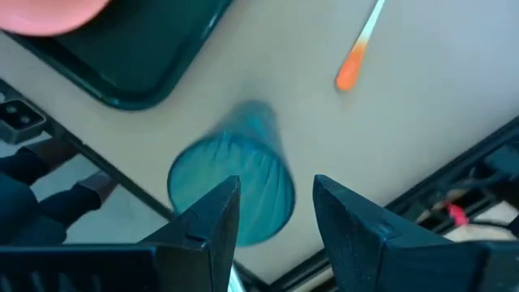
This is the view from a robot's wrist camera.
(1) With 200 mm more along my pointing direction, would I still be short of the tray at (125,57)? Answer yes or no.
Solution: Yes
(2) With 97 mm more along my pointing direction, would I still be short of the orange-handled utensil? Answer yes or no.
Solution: Yes
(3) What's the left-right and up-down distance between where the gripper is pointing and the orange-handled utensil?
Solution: Right by 96 mm, then up by 31 mm
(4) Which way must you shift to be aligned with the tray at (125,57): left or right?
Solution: Left
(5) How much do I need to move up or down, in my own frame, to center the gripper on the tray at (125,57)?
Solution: Up by 44 mm
